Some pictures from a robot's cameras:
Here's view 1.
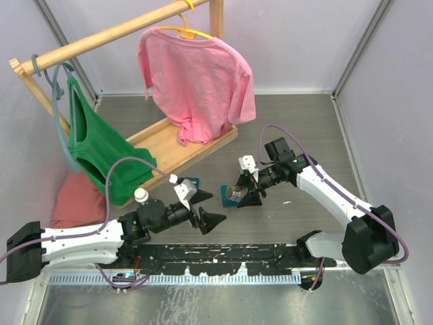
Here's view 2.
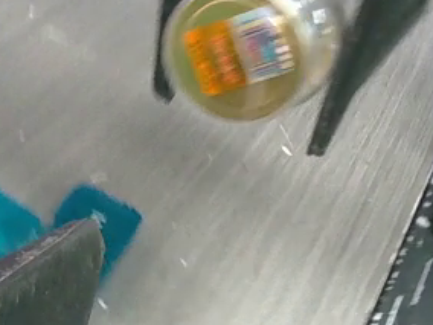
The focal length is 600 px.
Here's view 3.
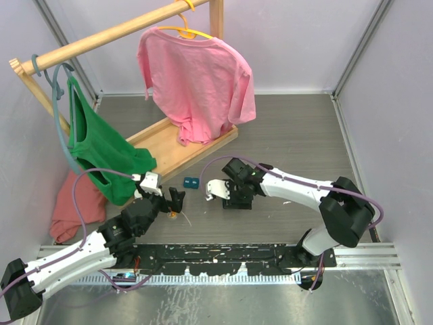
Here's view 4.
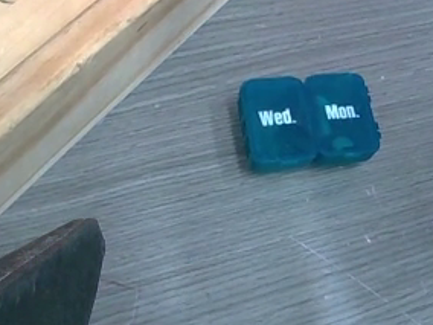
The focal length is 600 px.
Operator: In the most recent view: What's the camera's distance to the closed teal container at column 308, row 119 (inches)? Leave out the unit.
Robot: 10.0
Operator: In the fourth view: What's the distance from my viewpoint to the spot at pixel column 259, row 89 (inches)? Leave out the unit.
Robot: 10.1
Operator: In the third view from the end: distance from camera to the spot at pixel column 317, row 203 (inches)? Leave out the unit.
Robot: 15.0
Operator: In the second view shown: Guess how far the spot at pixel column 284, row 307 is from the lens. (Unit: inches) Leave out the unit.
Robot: 13.2
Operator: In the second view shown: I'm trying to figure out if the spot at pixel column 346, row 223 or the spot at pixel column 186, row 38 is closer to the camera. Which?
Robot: spot at pixel column 186, row 38
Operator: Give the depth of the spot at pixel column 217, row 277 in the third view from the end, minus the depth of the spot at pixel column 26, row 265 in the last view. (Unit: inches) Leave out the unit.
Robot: 8.8
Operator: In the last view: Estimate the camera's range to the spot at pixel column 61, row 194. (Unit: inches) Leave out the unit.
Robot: 10.0
